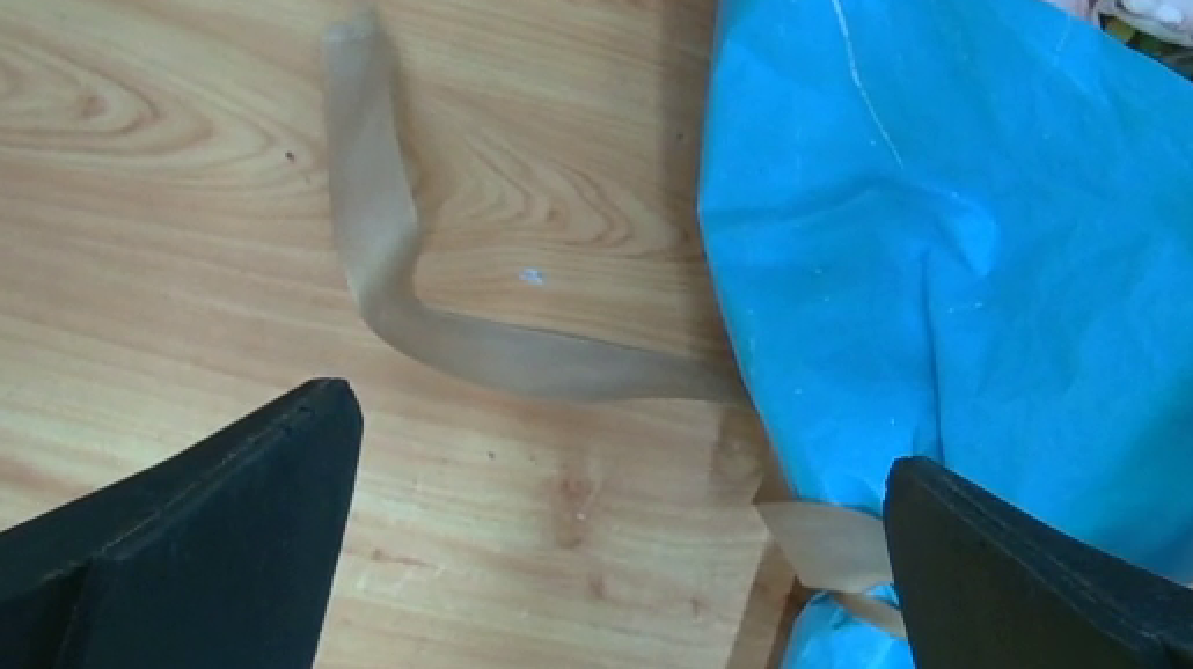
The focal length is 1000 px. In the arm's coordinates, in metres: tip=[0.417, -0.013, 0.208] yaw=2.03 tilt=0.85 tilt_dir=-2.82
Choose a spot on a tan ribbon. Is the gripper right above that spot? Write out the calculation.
Tan ribbon: pixel (522, 359)
Spot straight below the gripper: (522, 377)
Offset right in the image ≈ 0.000 m
Offset up in the image ≈ 0.006 m
Image right, in the arm's axes = (cos(yaw), sin(yaw)) = (cos(2.03), sin(2.03)) = (-0.443, 0.896)
Image up, in the arm's axes = (-sin(yaw), cos(yaw)) = (-0.896, -0.443)
Move = offset right · image right + offset up · image up = 0.000 · (-0.443, 0.896) + 0.006 · (-0.896, -0.443) = (-0.005, -0.003) m
Goal = tip + move = (0.417, -0.013) + (-0.005, -0.003) = (0.412, -0.016) m
Length of the move = √((-0.005)² + (-0.003)²) = 0.006 m
Lined up (within 0.02 m)? 0.006 < 0.02, so yes
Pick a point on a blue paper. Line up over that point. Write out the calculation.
Blue paper: pixel (1129, 299)
Spot straight below the gripper: (522, 377)
Offset right in the image ≈ 0.144 m
Offset up in the image ≈ 0.029 m
Image right, in the arm's axes = (cos(yaw), sin(yaw)) = (cos(2.03), sin(2.03)) = (-0.443, 0.896)
Image up, in the arm's axes = (-sin(yaw), cos(yaw)) = (-0.896, -0.443)
Move = offset right · image right + offset up · image up = 0.144 · (-0.443, 0.896) + 0.029 · (-0.896, -0.443) = (-0.090, 0.116) m
Goal = tip + move = (0.417, -0.013) + (-0.090, 0.116) = (0.327, 0.103) m
Length of the move = √((-0.090)² + 0.116²) = 0.147 m
Already lined up (within 0.02 m)? 0.147 ≥ 0.02, so no
